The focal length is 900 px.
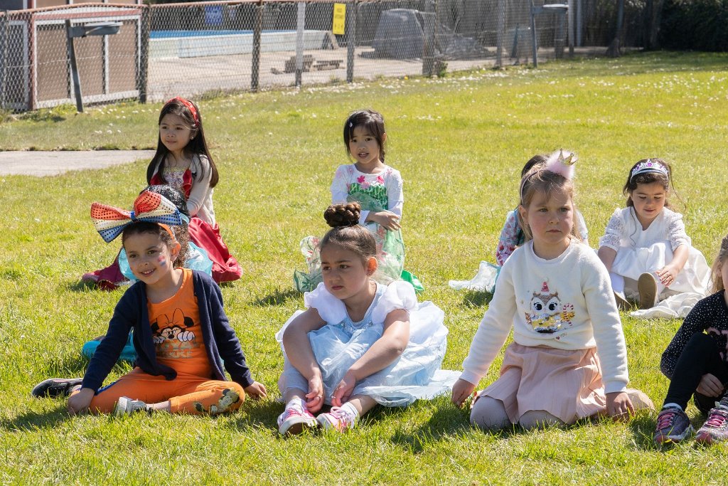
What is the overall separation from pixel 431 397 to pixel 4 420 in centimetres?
189

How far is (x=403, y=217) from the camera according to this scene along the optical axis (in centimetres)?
822

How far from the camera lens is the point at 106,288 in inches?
239

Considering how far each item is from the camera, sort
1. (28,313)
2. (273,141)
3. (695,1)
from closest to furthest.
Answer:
(28,313) < (273,141) < (695,1)

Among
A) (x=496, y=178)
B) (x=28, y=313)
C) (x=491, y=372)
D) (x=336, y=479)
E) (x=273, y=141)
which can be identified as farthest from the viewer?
(x=273, y=141)

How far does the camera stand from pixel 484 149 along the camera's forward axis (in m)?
11.9

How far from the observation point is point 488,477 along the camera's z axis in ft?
10.7

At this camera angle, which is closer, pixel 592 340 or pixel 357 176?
pixel 592 340

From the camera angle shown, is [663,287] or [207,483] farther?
[663,287]

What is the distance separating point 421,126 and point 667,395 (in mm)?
10636

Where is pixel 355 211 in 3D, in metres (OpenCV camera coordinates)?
(-0.04, -0.15, 4.27)

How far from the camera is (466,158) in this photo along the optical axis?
11.3 meters

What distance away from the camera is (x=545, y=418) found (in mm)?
3697

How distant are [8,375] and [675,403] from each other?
10.3 ft

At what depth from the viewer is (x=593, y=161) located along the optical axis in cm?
1092

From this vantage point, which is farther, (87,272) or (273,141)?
(273,141)

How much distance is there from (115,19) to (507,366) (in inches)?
582

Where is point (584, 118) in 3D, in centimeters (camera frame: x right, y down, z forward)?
(361, -203, 1463)

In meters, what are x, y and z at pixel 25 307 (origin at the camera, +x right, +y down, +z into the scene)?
(-2.13, 0.40, 5.64)

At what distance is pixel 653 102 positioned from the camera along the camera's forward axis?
53.5ft

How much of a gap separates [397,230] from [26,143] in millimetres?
8169

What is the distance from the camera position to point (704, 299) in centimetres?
392

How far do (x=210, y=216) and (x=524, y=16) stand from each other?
23.5 m
